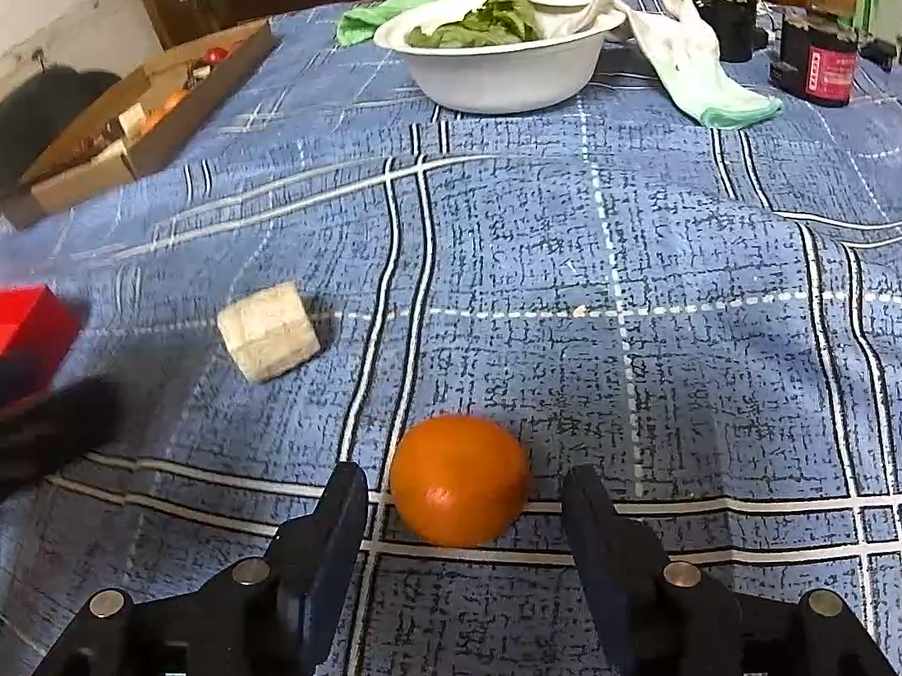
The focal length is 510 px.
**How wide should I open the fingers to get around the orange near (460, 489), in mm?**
About 36 millimeters across.

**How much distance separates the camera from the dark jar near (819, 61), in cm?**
Looks like 22.6 centimeters.

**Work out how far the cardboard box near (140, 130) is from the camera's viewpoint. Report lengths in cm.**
Maybe 32.8 centimeters.

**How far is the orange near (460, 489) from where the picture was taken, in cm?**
11.2 centimeters.

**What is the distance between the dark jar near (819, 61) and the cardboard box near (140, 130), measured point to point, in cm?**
Approximately 50.7 centimeters.

